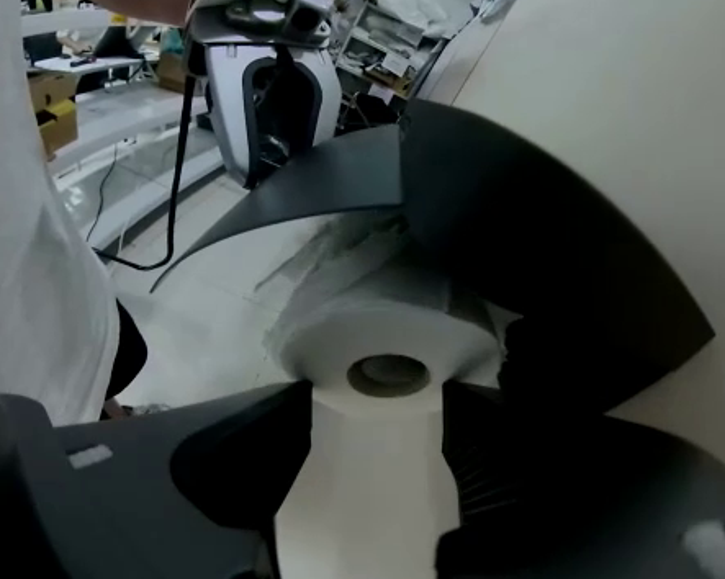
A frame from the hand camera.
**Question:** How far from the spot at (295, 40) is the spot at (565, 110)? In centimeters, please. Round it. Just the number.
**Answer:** 21

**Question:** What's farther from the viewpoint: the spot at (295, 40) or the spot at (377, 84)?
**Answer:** spot at (377, 84)

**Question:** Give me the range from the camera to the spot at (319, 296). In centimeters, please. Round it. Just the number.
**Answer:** 8

